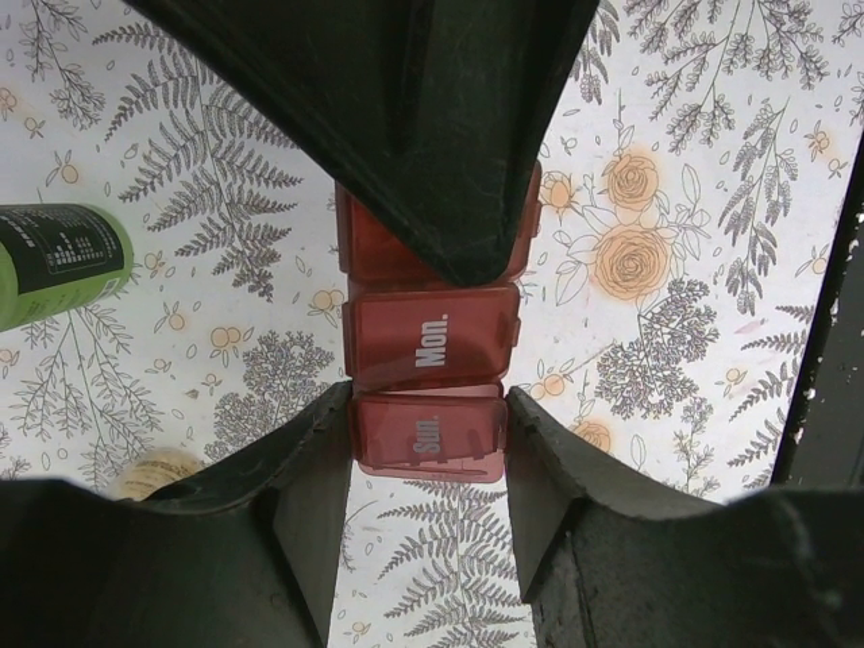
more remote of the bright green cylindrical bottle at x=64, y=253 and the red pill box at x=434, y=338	The bright green cylindrical bottle.
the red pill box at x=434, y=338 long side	4 cm.
